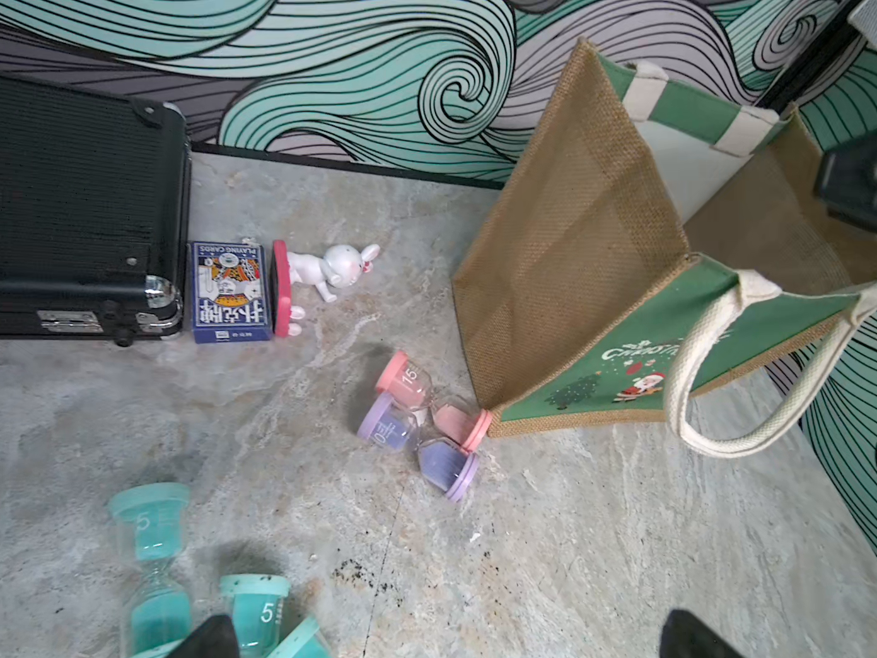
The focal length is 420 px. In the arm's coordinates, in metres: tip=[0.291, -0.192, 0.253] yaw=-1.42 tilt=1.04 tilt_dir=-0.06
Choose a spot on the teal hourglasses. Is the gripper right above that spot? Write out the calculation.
Teal hourglasses: pixel (153, 576)
Spot straight below the gripper: (327, 644)
Offset right in the picture: about -0.117 m
Offset up in the picture: about 0.035 m
Picture right, in the arm's axes = (cos(yaw), sin(yaw)) = (cos(-1.42), sin(-1.42)) = (0.150, -0.989)
Picture up, in the arm's axes = (-sin(yaw), cos(yaw)) = (0.989, 0.150)
Move = offset right * picture right + offset up * picture up = -0.117 * (0.150, -0.989) + 0.035 * (0.989, 0.150) = (0.017, 0.121) m
New position = tip + move = (0.291, -0.192) + (0.017, 0.121) = (0.308, -0.071) m
Distance to move = sqrt(0.017^2 + 0.121^2) = 0.122 m
Lined up (within 0.02 m)? 0.122 >= 0.02, so no
